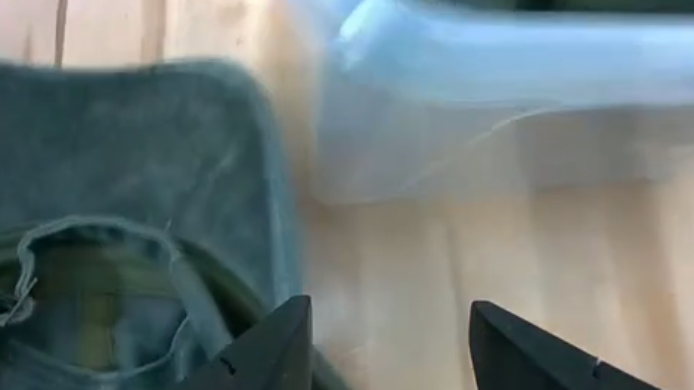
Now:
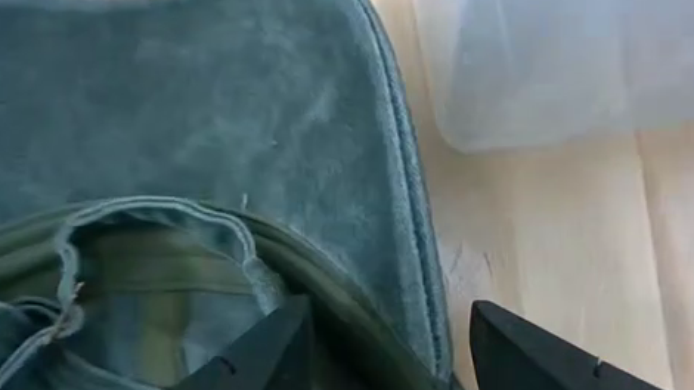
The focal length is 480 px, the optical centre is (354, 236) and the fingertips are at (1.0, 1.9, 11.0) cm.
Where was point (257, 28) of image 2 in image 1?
[183, 103]
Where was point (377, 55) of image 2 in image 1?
[269, 133]
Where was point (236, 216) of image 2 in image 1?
[163, 235]
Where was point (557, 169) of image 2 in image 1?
[391, 220]
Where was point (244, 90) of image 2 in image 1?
[172, 146]
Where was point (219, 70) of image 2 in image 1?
[153, 129]
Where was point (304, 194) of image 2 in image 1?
[214, 220]
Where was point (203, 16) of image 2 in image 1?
[141, 91]
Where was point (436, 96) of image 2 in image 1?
[310, 160]
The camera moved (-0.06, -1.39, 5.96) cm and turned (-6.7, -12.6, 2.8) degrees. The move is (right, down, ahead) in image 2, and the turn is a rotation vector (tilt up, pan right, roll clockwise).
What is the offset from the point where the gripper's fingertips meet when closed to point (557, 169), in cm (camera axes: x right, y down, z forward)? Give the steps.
Match in image 1: (391, 220)
Lens distortion: small
Corrected for the turn = (391, 220) rotated by (6.7, 12.6, -2.8) degrees = (500, 157)
Shift in x = 500 - 557 = -57 px
Pixels from centre = 500 - 354 = 146 px
Depth = (focal length × move right - pixels from centre × move ahead) / shift = (480 × (-0.06) - 146 × 5.96) / (-57) = (-28.8 - 870.16) / (-57) = -898.96 / (-57) = 15.8 cm
Right of the camera = (x - centre x) × depth / focal length = (557 - 354) × 15.8 / 480 = 6.7 cm
Down from the camera = (y - centre y) × depth / focal length = (169 - 236) × 15.8 / 480 = -2.2 cm
From the fingertips = (right, down, depth) - fingertips = (6.7, -2.2, 15.8) - (1.0, 1.9, 11.0) = (5.7, -4.1, 4.8) cm
Between the fingers? no
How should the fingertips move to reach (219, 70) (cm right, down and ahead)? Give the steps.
Match in image 1: (153, 129)
Lens distortion: small
Corrected for the turn = (153, 129) rotated by (6.7, 12.6, -2.8) degrees = (258, 84)
Shift in x = 258 - 219 = 39 px
Pixels from centre = 258 - 354 = -96 px
Depth = (focal length × move right - pixels from centre × move ahead) / shift = (480 × (-0.06) - (-96) × 5.96) / 39 = (-28.8 - (-572.16)) / 39 = 543.36 / 39 = 13.9 cm
Right of the camera = (x - centre x) × depth / focal length = (219 - 354) × 13.9 / 480 = -3.9 cm
Down from the camera = (y - centre y) × depth / focal length = (70 - 236) × 13.9 / 480 = -4.8 cm
From the fingertips = (right, down, depth) - fingertips = (-3.9, -4.8, 13.9) - (1.0, 1.9, 11.0) = (-4.9, -6.7, 2.9) cm
Between the fingers? no
